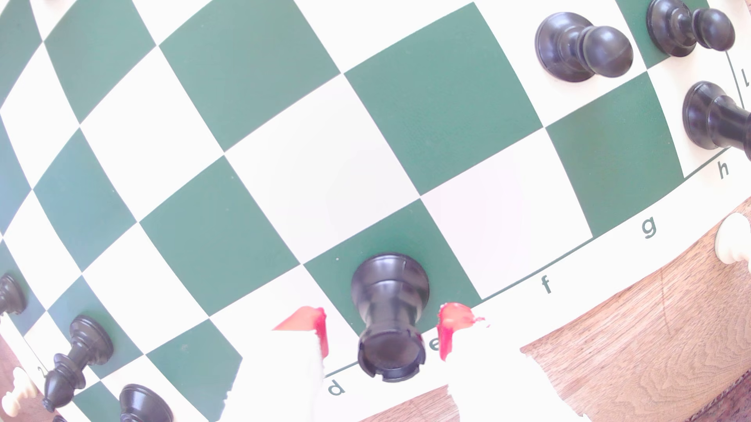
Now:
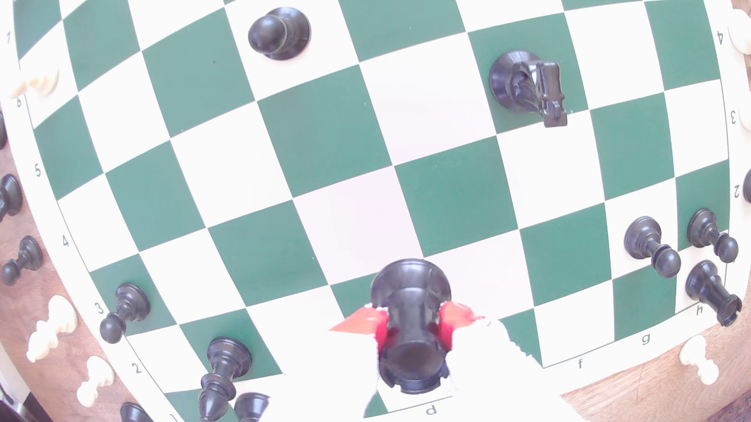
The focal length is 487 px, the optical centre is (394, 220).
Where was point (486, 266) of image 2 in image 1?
[315, 143]
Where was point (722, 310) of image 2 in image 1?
[746, 140]
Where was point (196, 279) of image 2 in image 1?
[41, 252]
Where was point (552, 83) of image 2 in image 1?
out of view
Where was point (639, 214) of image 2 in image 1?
[548, 12]
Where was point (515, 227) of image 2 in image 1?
[337, 72]
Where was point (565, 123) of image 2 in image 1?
out of view
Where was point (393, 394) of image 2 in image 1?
[273, 369]
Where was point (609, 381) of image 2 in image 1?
[612, 309]
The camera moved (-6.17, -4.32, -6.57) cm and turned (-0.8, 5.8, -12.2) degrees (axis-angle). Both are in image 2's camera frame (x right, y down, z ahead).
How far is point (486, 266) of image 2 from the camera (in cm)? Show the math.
Same point in image 1: (315, 143)
Lens distortion: small
Corrected for the turn = (315, 143) rotated by (0.8, -5.8, 12.2) degrees = (283, 114)
Shift in x = 283 - 486 = -203 px
Pixels from centre = 283 - 394 = -111 px
Depth = (focal length * move right - pixels from centre * move ahead) / shift = (487 * (-6.17) - (-111) * (-6.57)) / (-203) = (-3004.79 - 729.27) / (-203) = -3734.06 / (-203) = 18.4 cm
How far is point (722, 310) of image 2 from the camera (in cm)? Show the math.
Same point in image 1: (746, 140)
Lens distortion: too large to triangulate
Estimated depth ≈ 16.0 cm
